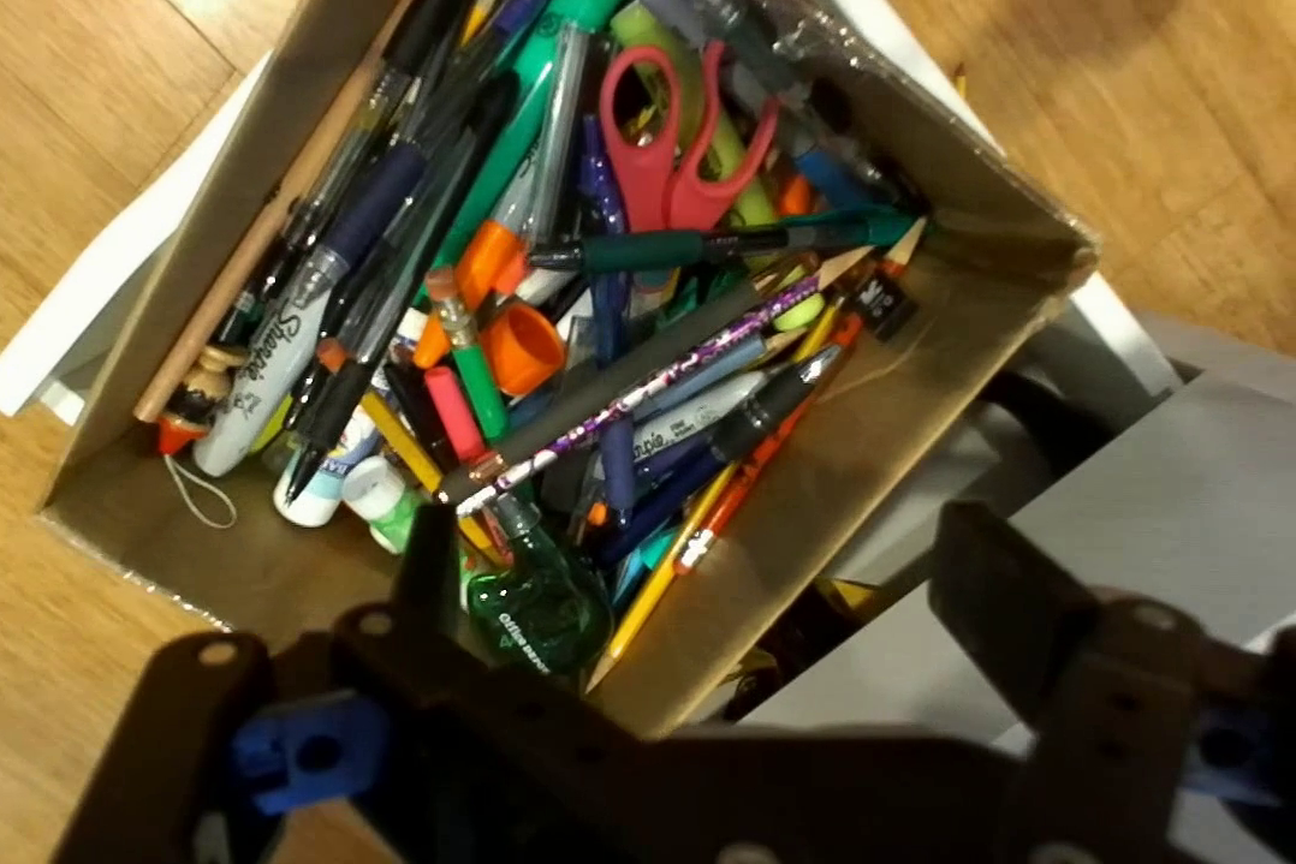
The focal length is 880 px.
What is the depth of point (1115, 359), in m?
0.334
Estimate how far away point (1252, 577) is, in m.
0.247
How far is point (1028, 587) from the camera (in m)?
0.130
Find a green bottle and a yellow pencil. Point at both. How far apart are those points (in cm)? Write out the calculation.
Green bottle: pixel (540, 613), depth ≈ 31.5 cm
Yellow pencil: pixel (663, 577), depth ≈ 31.9 cm
Offset in the image plane ≈ 4.6 cm
Depth offset = 31.9 − 31.5 = 0.4 cm
Total distance = √(offset in the image plane² + depth offset²) = √(4.6² + 0.4²) = 4.6 cm
